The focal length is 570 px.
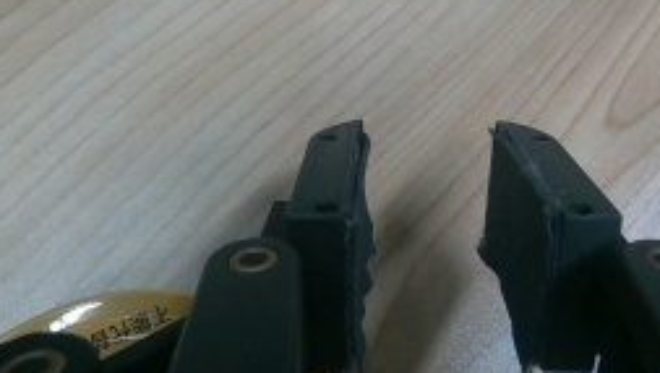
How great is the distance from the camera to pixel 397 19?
0.139 m

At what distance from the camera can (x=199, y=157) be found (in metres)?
0.125

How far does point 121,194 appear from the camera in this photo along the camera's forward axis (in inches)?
4.77

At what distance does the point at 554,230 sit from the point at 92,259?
0.088 m

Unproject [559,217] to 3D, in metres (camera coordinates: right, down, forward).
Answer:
(0.029, 0.004, 0.070)

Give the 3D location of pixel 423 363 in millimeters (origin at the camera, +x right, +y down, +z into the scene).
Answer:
(18, 34, 109)

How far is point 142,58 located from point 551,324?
4.15 inches

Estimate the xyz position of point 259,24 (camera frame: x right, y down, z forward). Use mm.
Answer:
(-17, -40, 138)

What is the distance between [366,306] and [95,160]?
6.5 cm

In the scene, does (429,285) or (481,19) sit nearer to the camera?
(429,285)

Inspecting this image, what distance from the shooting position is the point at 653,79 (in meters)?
0.134

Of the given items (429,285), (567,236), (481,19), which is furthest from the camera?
(481,19)

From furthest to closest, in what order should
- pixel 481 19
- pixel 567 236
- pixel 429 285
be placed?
pixel 481 19 → pixel 429 285 → pixel 567 236

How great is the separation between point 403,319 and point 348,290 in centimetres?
3.8

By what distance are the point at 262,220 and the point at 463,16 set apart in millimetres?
72

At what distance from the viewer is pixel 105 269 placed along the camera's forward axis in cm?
11.5

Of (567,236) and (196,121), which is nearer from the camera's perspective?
(567,236)

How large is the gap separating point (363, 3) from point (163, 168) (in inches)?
2.49

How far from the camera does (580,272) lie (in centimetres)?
7.2

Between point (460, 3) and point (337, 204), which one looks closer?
point (337, 204)

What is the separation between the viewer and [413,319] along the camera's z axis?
0.112m

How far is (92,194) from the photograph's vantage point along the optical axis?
0.121m

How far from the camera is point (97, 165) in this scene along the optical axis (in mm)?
124
